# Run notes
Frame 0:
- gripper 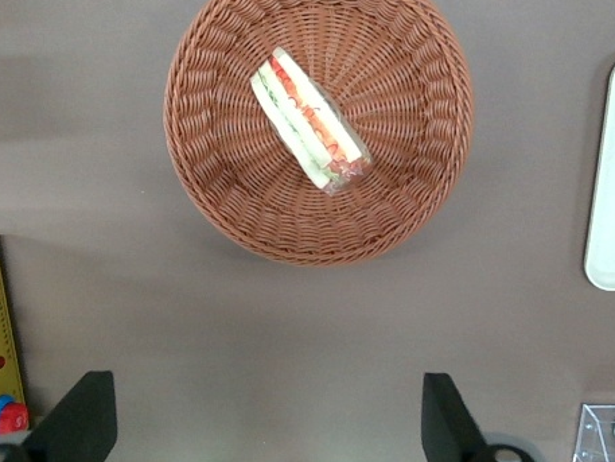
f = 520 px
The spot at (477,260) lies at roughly 595mm from the camera.
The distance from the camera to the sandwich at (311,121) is 449mm.
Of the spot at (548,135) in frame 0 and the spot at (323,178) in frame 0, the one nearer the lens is the spot at (323,178) in frame 0.
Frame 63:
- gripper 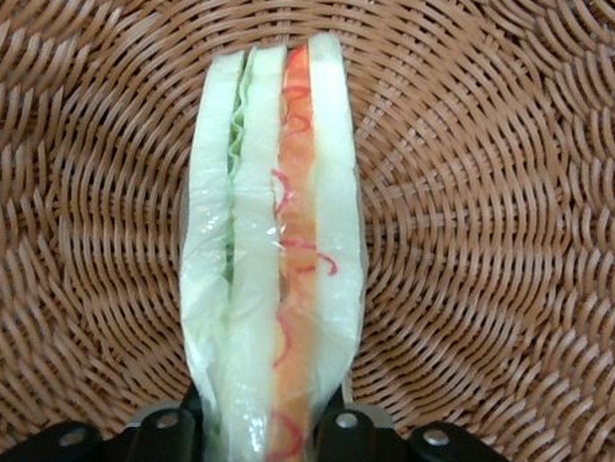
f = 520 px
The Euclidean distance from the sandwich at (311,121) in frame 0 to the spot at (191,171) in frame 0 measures 138mm.
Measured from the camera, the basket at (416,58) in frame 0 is 504mm away.
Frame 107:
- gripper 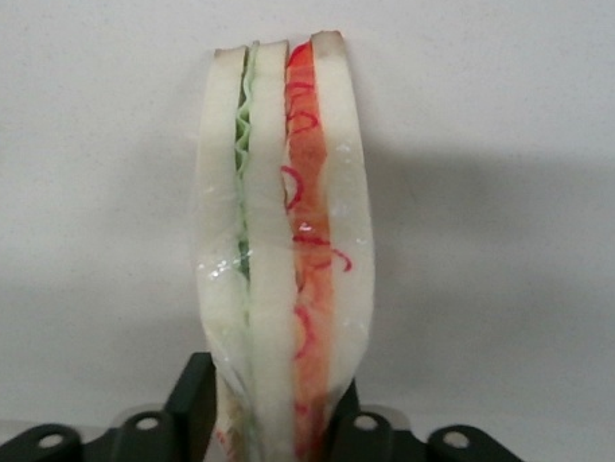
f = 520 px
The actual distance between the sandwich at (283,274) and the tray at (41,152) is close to 126mm.
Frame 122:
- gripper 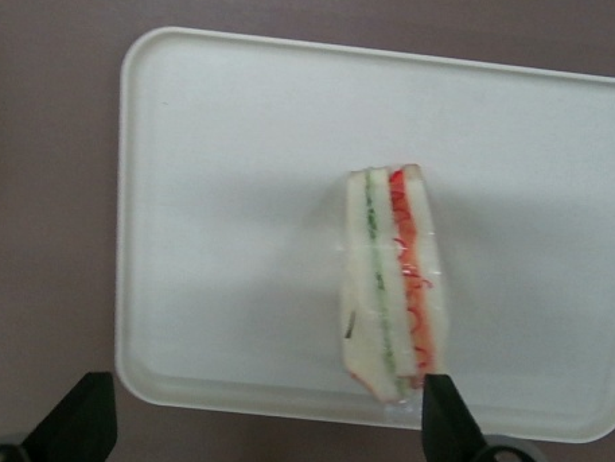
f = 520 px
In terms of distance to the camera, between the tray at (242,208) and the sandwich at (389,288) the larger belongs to the tray.
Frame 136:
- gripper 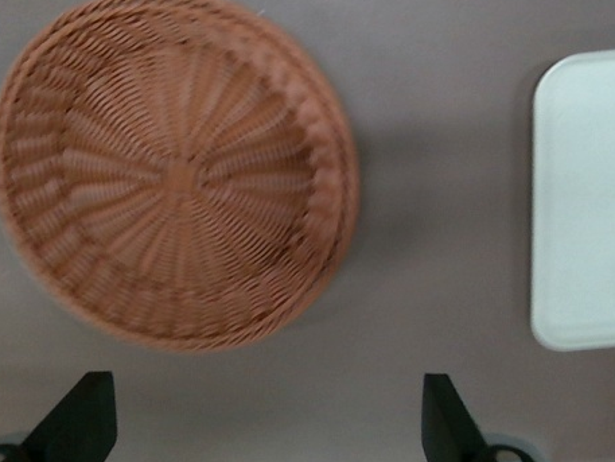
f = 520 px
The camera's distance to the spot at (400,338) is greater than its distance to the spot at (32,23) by 83mm.
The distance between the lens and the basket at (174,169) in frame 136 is 448mm.
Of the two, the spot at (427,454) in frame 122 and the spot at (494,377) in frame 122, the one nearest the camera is the spot at (427,454) in frame 122.
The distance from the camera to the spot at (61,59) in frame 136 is 393mm.
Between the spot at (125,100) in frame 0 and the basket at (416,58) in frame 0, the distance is 303mm.
